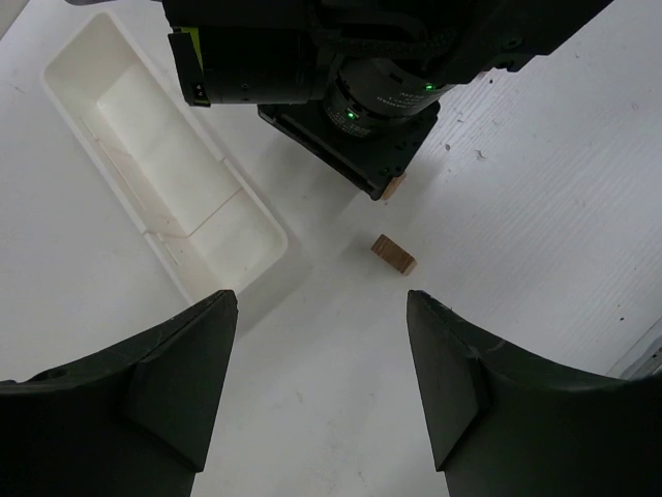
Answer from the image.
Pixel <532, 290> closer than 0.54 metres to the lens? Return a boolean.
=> True
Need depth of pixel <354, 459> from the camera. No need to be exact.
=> 34 centimetres
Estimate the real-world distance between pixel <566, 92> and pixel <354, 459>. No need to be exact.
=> 35 centimetres
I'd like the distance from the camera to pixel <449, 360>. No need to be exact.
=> 9 centimetres
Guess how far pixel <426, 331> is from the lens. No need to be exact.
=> 11 centimetres
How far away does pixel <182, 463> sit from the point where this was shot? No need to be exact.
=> 10 centimetres
